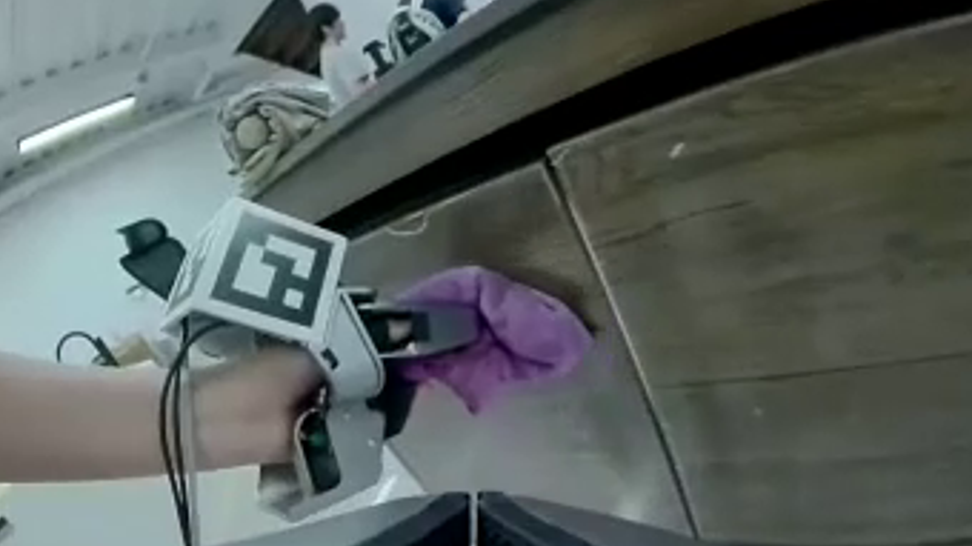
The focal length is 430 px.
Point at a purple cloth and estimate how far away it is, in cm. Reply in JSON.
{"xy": [536, 338], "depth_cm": 29.6}
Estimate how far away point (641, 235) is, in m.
0.253
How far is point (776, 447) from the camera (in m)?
0.283
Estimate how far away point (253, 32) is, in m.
3.934
